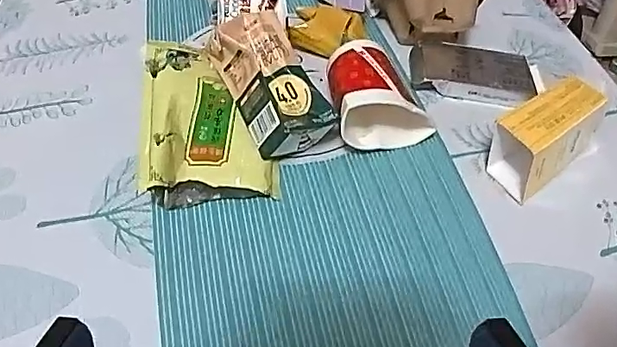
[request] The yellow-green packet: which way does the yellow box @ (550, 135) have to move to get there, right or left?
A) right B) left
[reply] B
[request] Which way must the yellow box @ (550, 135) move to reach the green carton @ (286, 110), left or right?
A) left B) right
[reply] A
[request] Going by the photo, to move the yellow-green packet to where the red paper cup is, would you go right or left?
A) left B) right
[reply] B
